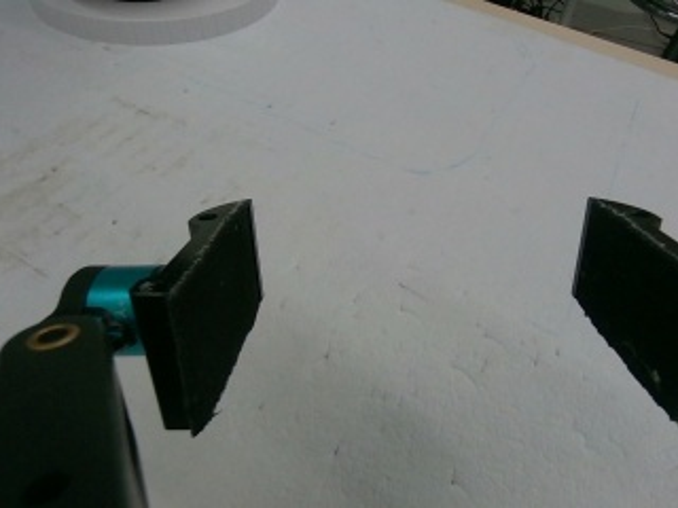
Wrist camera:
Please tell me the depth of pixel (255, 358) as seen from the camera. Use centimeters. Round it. 17 centimeters or so.
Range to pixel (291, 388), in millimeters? The depth is 159 millimeters.
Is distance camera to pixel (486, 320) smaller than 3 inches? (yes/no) No
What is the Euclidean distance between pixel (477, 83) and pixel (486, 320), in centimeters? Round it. Roughly 18 centimeters.
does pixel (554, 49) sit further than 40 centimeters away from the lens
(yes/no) No
